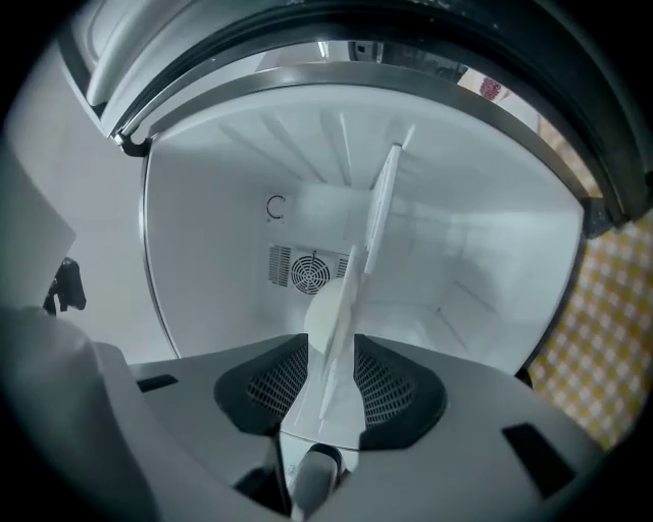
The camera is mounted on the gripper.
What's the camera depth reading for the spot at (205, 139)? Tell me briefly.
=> The camera is 9.7 cm from the spot at (205, 139).
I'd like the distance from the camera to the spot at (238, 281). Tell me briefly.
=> About 28.2 cm.
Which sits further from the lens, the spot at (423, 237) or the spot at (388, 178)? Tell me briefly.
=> The spot at (423, 237) is the farther one.
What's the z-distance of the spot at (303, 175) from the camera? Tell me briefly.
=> 21.8 cm, roughly.
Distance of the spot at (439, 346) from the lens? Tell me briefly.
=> 20.8 cm from the camera.
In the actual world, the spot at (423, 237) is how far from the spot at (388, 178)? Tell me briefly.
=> It comes to 20.1 cm.
